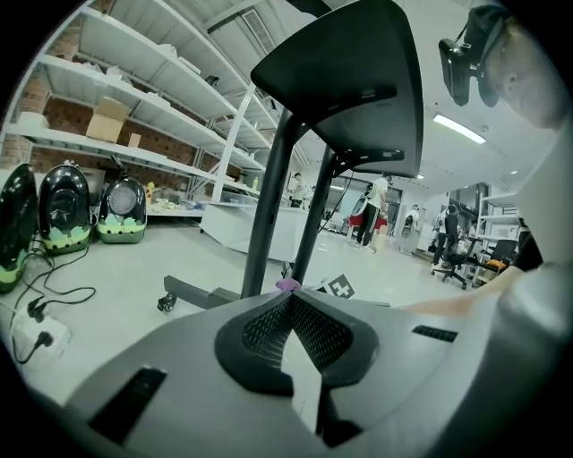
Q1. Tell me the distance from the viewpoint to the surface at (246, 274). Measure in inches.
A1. It's 11.9 in away.

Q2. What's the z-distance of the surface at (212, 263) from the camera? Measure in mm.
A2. The depth is 738 mm.

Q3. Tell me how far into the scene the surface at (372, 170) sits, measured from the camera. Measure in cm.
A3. Roughly 43.6 cm.

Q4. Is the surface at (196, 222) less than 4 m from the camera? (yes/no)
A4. Yes

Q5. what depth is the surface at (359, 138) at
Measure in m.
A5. It's about 0.284 m away.

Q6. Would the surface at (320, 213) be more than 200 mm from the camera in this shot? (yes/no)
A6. Yes

